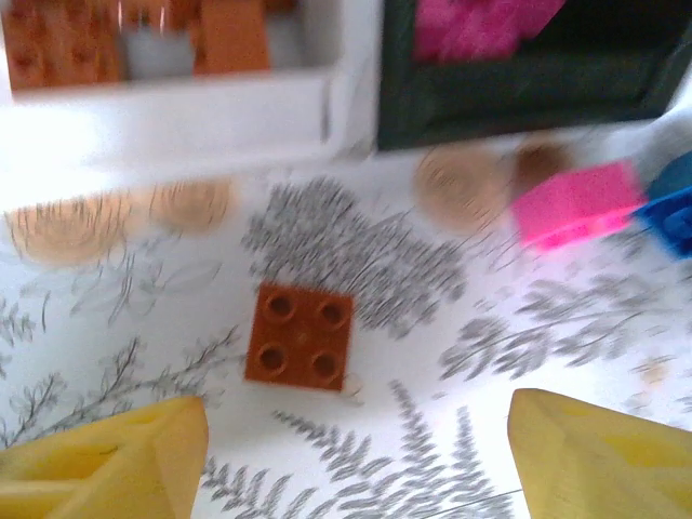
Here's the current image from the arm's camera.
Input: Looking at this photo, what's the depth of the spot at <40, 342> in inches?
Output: 5.4
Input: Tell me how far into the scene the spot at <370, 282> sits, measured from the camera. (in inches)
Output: 6.3
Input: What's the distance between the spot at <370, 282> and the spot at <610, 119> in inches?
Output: 4.4
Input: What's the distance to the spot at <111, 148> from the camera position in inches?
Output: 4.6
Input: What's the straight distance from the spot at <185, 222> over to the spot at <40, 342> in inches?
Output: 2.4
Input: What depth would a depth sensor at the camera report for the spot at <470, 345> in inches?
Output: 6.4
